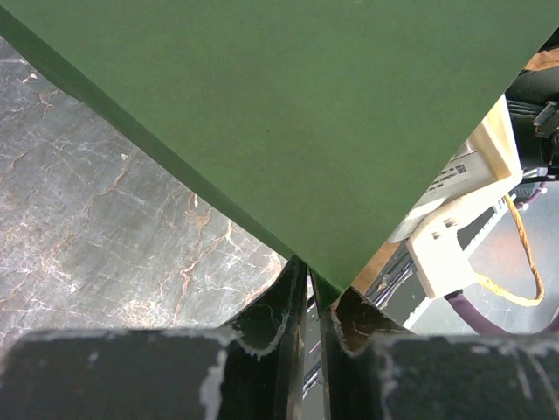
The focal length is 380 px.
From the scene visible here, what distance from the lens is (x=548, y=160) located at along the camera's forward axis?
16.18 inches

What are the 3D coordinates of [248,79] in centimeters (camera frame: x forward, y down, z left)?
(9.1, -3.1, 0.7)

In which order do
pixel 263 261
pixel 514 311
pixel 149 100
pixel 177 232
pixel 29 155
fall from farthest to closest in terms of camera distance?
1. pixel 514 311
2. pixel 263 261
3. pixel 177 232
4. pixel 29 155
5. pixel 149 100

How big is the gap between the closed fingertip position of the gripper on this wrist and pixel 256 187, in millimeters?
67

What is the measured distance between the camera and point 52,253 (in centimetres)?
29.0

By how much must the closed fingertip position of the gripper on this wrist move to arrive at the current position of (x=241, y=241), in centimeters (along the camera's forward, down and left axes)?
(19.9, 1.0, 4.7)

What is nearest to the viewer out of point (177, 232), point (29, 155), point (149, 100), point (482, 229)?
point (149, 100)

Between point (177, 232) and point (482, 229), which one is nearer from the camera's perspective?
point (177, 232)

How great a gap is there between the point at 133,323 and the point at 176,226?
0.086 metres

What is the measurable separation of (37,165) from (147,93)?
23.2 centimetres

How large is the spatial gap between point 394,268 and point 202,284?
0.714 feet

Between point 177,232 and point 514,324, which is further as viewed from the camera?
point 514,324

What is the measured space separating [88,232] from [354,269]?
26.3 cm

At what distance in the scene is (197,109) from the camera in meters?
0.091

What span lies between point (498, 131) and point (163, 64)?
0.361ft

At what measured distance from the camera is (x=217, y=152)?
0.090 metres

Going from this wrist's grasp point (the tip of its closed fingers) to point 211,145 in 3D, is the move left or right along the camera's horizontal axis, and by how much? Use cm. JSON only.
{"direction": "left", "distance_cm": 2.9}

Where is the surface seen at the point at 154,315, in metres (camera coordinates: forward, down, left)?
(0.325, 0.088, 0.103)

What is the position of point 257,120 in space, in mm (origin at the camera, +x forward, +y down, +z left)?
(90, -21, 5)

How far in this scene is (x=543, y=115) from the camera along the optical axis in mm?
159

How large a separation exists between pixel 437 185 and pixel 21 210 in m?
0.277

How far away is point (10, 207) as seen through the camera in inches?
10.86

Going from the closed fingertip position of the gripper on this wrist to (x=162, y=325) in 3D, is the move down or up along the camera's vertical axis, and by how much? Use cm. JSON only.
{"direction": "down", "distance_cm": 7.8}

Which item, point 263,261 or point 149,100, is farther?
point 263,261

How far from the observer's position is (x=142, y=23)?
0.304 feet

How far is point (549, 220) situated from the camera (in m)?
0.544

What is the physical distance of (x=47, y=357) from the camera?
0.112ft
